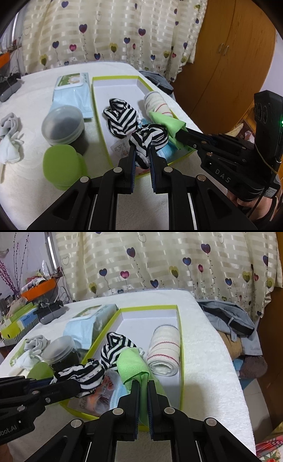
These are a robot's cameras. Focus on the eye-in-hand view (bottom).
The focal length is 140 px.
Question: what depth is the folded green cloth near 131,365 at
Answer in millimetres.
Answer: 125 mm

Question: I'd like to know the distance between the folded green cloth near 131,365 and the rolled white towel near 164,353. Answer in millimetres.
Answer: 60 mm

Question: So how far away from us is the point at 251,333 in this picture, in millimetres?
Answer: 451 mm

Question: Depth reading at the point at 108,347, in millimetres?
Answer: 216 mm

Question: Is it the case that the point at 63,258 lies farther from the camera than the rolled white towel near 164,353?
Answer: Yes

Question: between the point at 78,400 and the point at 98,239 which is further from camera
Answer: The point at 98,239

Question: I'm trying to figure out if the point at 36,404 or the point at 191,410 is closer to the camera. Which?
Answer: The point at 36,404

